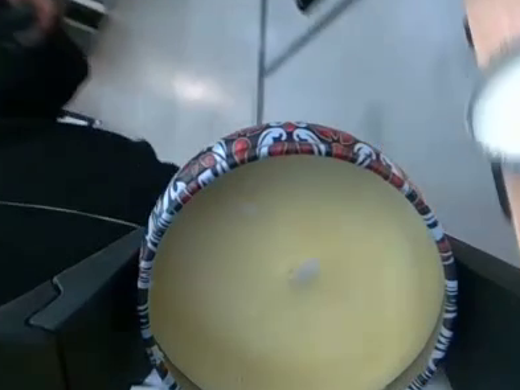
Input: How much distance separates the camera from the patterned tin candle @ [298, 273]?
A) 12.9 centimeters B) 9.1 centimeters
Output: B)
